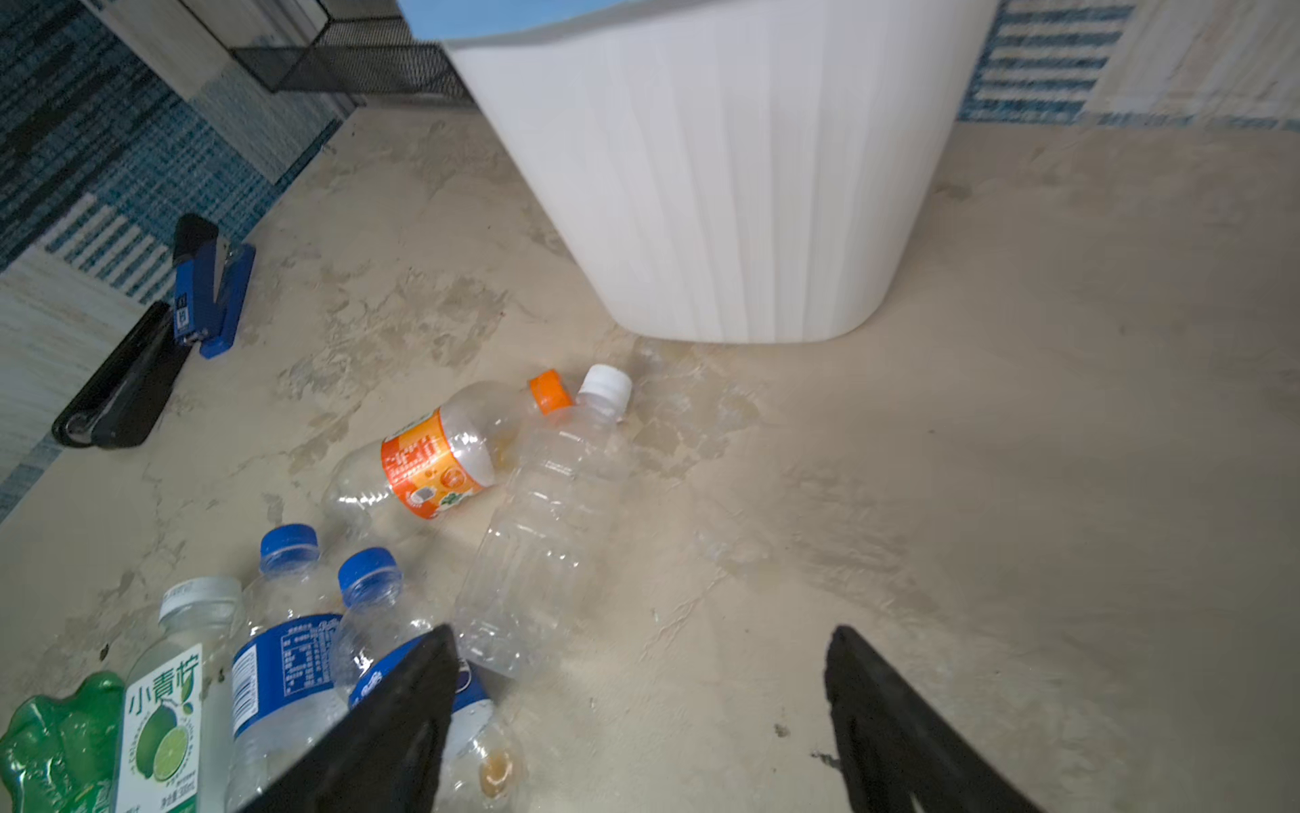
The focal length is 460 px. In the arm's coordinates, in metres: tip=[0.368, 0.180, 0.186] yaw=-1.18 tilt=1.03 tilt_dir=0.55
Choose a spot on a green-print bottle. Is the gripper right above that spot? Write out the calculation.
Green-print bottle: at (173, 752)
Spot straight below the gripper: (722, 681)
Gap right in the image: about -0.298 m
Gap up in the image: about -0.030 m
Image right, in the arm's axes = (cos(yaw), sin(yaw)) = (cos(-1.18), sin(-1.18)) = (0.381, -0.925)
Image up, in the arm's axes = (-sin(yaw), cos(yaw)) = (0.925, 0.381)
Move = gap right * image right + gap up * image up = -0.298 * (0.381, -0.925) + (-0.030) * (0.925, 0.381) = (-0.141, 0.264) m
New position = tip + move = (0.368, 0.180) + (-0.141, 0.264) = (0.227, 0.444) m
Length of the move = sqrt((-0.141)^2 + 0.264^2) = 0.299 m
Lined up (within 0.02 m)? 0.299 >= 0.02, so no
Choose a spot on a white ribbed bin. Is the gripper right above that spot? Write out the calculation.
White ribbed bin: at (724, 139)
Spot straight below the gripper: (722, 681)
Gap right in the image: about 0.034 m
Gap up in the image: about 0.160 m
Image right, in the arm's axes = (cos(yaw), sin(yaw)) = (cos(-1.18), sin(-1.18)) = (0.381, -0.925)
Image up, in the arm's axes = (-sin(yaw), cos(yaw)) = (0.925, 0.381)
Move = gap right * image right + gap up * image up = 0.034 * (0.381, -0.925) + 0.160 * (0.925, 0.381) = (0.161, 0.030) m
New position = tip + move = (0.368, 0.180) + (0.161, 0.030) = (0.529, 0.210) m
Length of the move = sqrt(0.161^2 + 0.030^2) = 0.164 m
Lined up (within 0.02 m)? 0.164 >= 0.02, so no
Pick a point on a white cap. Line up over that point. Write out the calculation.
White cap: at (607, 382)
Spot straight below the gripper: (722, 681)
Gap right in the image: about -0.051 m
Gap up in the image: about 0.147 m
Image right, in the arm's axes = (cos(yaw), sin(yaw)) = (cos(-1.18), sin(-1.18)) = (0.381, -0.925)
Image up, in the arm's axes = (-sin(yaw), cos(yaw)) = (0.925, 0.381)
Move = gap right * image right + gap up * image up = -0.051 * (0.381, -0.925) + 0.147 * (0.925, 0.381) = (0.117, 0.103) m
New position = tip + move = (0.368, 0.180) + (0.117, 0.103) = (0.485, 0.283) m
Length of the move = sqrt(0.117^2 + 0.103^2) = 0.156 m
Lined up before the move (within 0.02 m)? 0.156 >= 0.02, so no
